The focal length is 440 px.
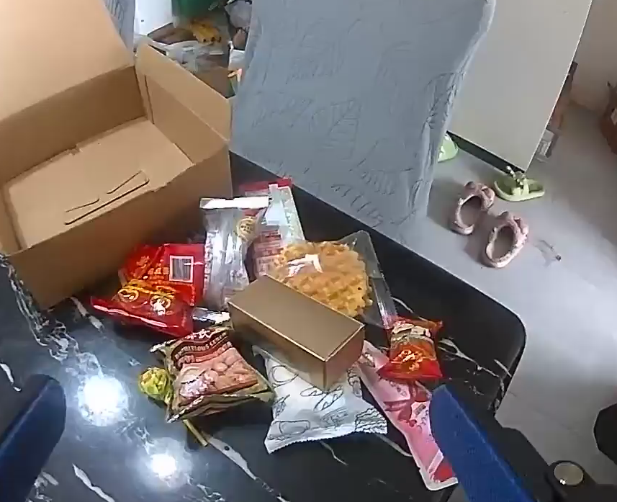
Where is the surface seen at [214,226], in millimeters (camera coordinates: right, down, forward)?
(-84, -22, 389)

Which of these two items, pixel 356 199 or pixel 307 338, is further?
pixel 356 199

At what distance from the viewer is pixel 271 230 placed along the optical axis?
444 millimetres

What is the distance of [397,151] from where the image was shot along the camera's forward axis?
2.370 feet

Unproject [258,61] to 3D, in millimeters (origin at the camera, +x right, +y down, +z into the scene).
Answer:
(-84, -351, 765)

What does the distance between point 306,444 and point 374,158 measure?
0.53m

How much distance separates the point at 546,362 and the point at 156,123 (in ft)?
4.03

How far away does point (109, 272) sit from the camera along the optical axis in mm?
402

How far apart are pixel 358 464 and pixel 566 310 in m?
1.28

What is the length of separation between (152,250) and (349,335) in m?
0.21

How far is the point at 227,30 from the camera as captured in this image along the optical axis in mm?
1956

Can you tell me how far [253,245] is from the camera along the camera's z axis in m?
0.43

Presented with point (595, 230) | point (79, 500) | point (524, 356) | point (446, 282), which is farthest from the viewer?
point (595, 230)

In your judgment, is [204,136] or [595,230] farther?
[595,230]

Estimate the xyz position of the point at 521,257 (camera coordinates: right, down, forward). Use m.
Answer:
(0.749, 0.022, 1.422)

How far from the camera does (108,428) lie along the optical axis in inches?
12.33

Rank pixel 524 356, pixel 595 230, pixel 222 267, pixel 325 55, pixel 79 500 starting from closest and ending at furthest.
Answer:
1. pixel 79 500
2. pixel 222 267
3. pixel 325 55
4. pixel 524 356
5. pixel 595 230

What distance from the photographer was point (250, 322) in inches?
12.82

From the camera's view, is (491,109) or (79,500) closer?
(79,500)

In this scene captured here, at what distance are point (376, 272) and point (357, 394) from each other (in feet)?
0.44

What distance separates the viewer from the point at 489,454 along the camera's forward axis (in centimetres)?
8.2

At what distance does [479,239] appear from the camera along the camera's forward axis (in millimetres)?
1459

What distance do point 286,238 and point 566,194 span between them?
66.47 inches
